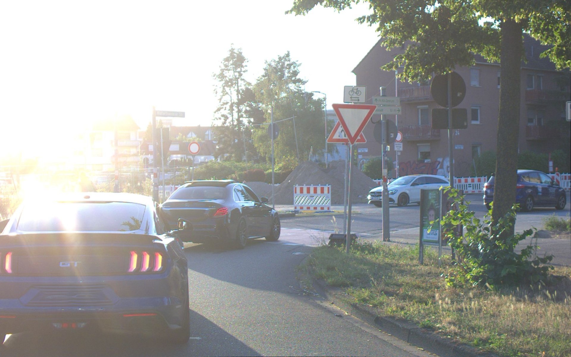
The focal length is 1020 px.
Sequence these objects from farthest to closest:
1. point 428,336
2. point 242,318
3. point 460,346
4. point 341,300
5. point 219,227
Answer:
point 219,227, point 341,300, point 242,318, point 428,336, point 460,346

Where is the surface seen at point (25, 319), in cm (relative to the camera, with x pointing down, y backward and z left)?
(111, -789, 200)

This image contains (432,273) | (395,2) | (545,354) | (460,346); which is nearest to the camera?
(545,354)

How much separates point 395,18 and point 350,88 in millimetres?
2250

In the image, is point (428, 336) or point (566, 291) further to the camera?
point (566, 291)

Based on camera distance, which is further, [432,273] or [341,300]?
[432,273]

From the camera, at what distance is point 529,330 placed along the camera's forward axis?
906 centimetres

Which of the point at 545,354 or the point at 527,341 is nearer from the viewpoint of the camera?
the point at 545,354

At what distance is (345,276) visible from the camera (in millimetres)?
14271

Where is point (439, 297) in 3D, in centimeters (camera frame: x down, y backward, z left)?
(143, -1200, -184)

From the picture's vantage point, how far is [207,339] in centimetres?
966

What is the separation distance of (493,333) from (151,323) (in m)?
3.08

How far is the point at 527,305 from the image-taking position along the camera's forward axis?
37.8 feet

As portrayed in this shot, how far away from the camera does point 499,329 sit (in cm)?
928

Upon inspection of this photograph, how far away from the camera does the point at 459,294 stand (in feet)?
39.9

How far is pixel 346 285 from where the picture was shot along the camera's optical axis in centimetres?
1307

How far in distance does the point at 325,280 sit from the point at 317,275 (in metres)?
0.76

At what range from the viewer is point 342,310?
11866 mm

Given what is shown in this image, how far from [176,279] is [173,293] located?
185 mm

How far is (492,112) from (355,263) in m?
60.7

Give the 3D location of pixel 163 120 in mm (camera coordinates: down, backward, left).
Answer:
(-1600, -30450, 3584)

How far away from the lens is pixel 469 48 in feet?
50.9

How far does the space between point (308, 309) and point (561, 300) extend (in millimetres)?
2915
